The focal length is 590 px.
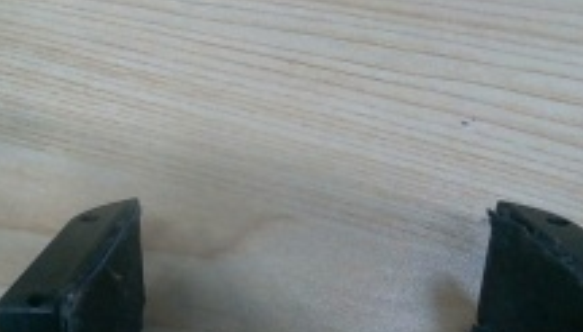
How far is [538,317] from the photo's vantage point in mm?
78

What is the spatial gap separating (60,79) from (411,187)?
0.083m

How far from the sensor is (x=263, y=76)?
138mm

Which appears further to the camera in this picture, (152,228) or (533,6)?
(533,6)

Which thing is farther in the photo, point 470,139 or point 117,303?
point 470,139

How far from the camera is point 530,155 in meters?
0.128

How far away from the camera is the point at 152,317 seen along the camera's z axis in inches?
4.08

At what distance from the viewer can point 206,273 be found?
0.357 ft

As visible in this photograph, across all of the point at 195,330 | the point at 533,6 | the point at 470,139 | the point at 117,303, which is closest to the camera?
the point at 117,303

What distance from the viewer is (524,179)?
0.124 meters

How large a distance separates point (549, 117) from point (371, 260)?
55 mm

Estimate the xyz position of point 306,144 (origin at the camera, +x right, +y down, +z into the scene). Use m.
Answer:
(0.003, -0.004, 0.127)

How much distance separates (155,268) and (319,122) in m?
0.048

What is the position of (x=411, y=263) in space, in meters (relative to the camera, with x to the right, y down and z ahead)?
(0.023, 0.019, 0.112)

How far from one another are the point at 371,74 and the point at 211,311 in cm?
6.7

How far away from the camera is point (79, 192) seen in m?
0.118

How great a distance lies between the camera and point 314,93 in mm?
135

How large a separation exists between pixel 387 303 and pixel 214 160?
0.151ft

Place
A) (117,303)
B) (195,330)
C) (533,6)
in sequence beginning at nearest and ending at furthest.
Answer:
1. (117,303)
2. (195,330)
3. (533,6)

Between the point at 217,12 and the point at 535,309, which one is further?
the point at 217,12

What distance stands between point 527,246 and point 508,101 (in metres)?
0.063

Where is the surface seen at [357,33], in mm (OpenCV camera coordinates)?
(16, -32, 147)

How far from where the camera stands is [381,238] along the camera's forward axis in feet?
0.377
